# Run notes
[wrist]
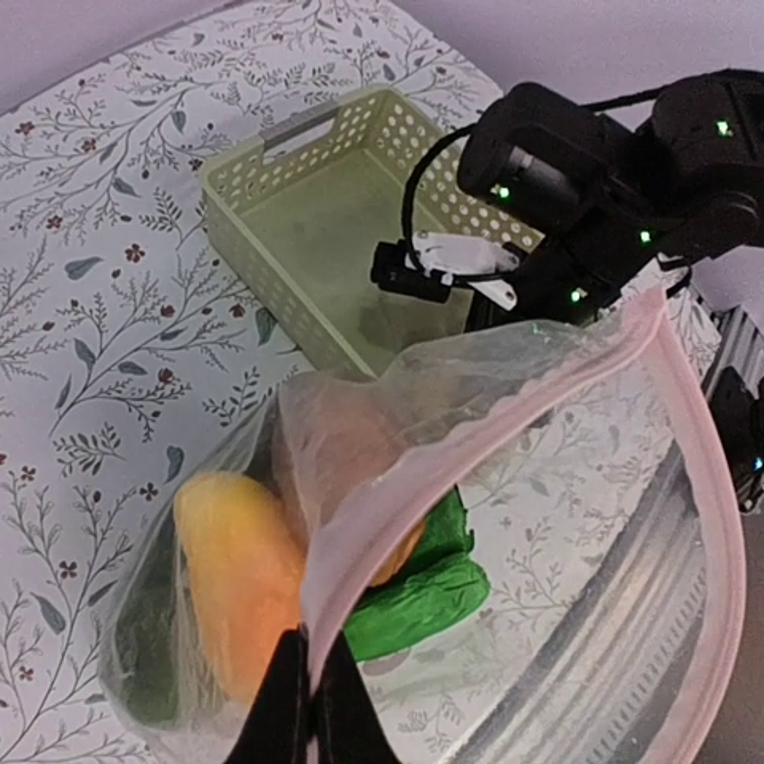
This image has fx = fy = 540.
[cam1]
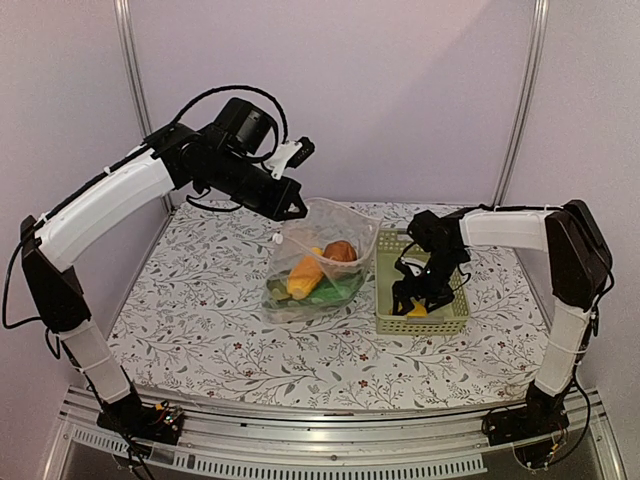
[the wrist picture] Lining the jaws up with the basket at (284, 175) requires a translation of 2.4 cm left and 5.0 cm up.
